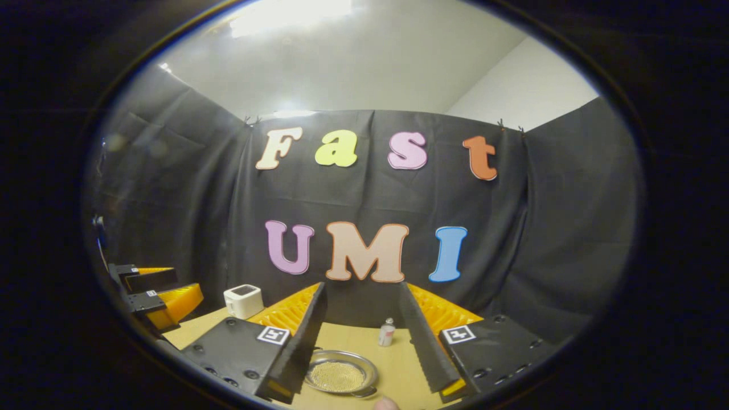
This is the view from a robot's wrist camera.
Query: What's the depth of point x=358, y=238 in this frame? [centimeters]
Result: 84.7 cm
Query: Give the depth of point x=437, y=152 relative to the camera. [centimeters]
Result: 89.7 cm
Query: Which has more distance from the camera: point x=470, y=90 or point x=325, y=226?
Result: point x=470, y=90
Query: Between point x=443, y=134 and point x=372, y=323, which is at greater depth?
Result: point x=443, y=134
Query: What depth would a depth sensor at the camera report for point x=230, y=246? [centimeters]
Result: 87.7 cm
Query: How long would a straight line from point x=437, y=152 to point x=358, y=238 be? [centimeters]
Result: 66.2 cm
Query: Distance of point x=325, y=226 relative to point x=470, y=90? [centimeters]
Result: 261.8 cm
